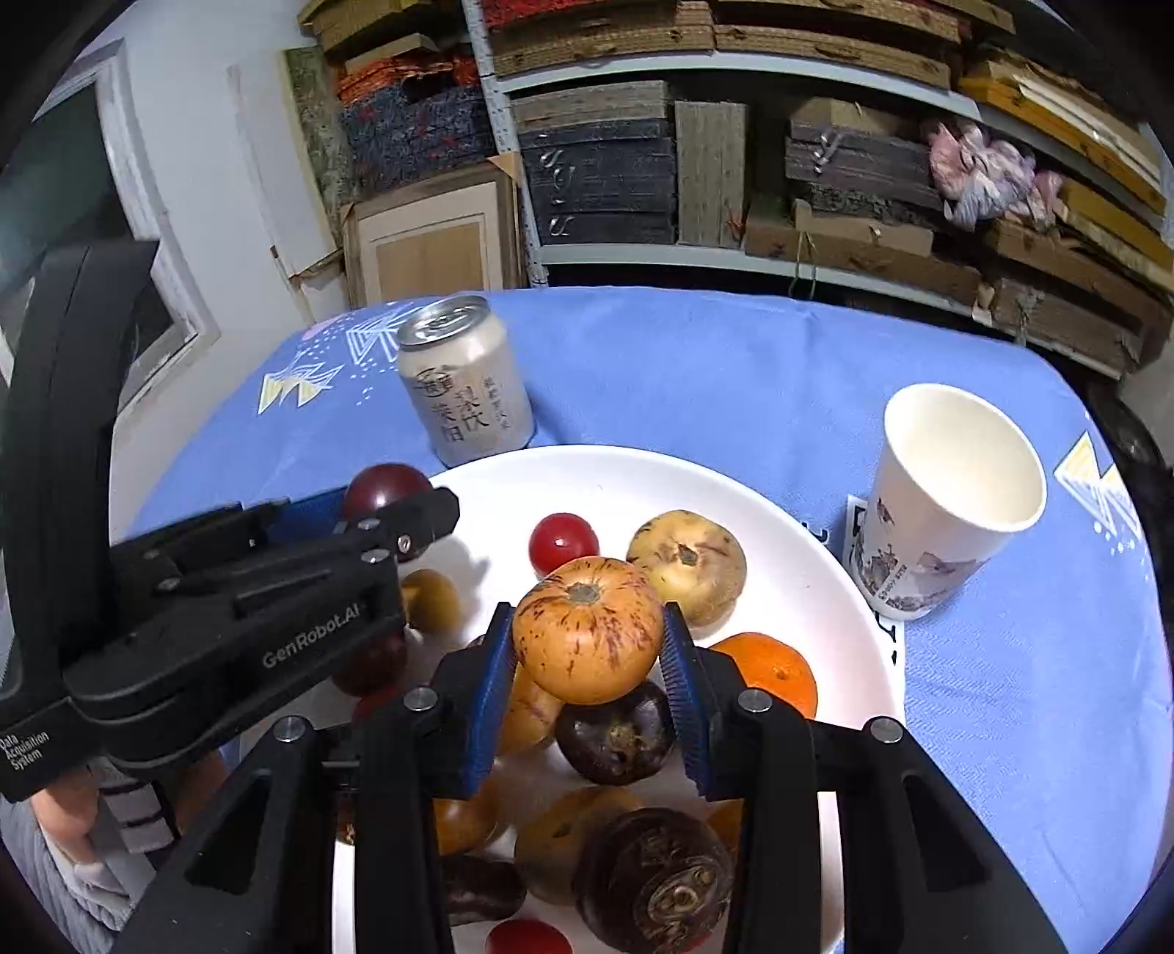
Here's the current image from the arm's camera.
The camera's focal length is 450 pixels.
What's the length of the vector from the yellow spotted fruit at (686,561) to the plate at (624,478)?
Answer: Just about 5.9 cm.
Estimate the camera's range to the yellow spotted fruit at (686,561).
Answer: It's roughly 15.4 cm from the lens.
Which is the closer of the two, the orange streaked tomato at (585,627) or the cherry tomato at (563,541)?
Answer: I'd say the orange streaked tomato.
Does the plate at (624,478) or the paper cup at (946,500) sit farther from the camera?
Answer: The plate lies farther out.
